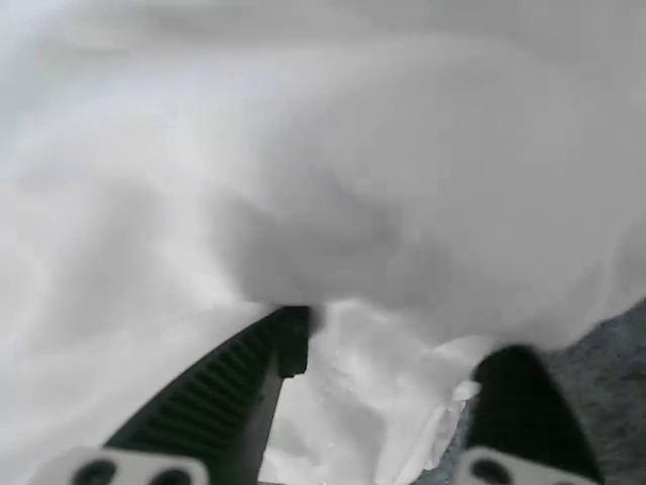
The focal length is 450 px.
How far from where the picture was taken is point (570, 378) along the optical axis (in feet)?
0.44

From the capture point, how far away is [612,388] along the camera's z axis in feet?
0.45

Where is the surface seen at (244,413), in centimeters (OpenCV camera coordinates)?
(-1.8, 3.4, 9.1)

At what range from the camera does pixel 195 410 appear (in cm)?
8.9

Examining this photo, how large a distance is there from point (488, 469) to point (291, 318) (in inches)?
2.51

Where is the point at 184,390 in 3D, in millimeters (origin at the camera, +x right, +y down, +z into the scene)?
(-30, 30, 92)

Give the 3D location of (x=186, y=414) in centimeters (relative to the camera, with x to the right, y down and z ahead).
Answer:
(-2.8, 3.3, 8.8)

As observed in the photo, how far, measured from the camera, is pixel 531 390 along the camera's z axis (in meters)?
0.10

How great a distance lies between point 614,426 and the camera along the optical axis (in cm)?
15.1

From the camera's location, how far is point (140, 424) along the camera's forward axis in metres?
0.08

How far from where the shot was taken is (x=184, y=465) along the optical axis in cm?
7.3

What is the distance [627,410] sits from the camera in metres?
0.14

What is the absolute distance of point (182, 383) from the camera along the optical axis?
3.69 inches
